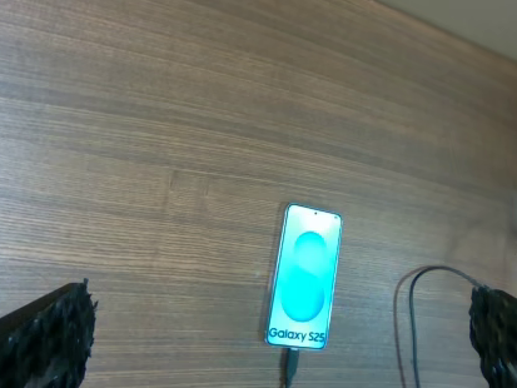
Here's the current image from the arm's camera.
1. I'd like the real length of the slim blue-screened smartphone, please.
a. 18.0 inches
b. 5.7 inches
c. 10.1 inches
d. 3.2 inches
b. 5.7 inches
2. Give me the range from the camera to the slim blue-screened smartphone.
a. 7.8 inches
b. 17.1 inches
b. 17.1 inches
